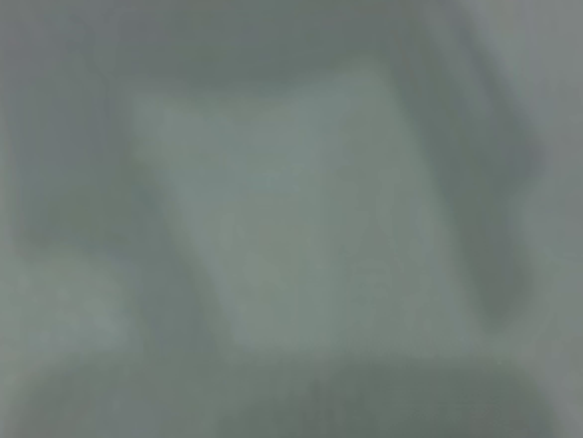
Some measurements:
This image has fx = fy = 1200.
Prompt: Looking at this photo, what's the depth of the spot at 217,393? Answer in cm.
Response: About 22.0 centimetres.

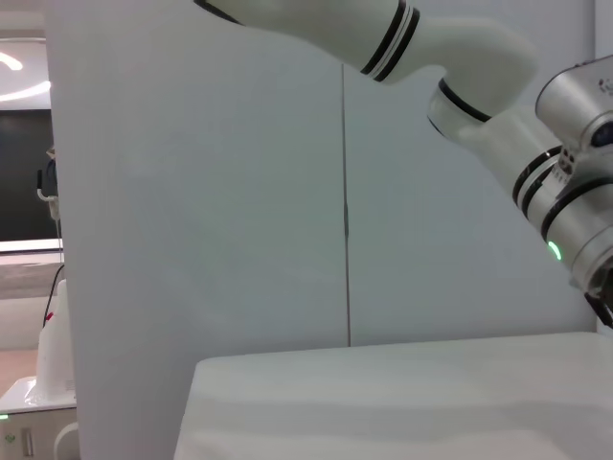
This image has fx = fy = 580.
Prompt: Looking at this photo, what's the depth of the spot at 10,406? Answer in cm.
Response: About 204.5 centimetres.

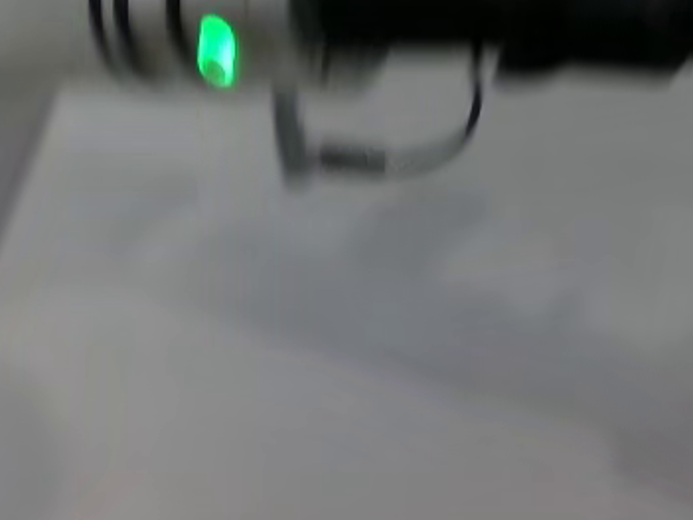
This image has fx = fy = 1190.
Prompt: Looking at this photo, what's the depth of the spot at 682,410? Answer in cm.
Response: About 46.9 centimetres.

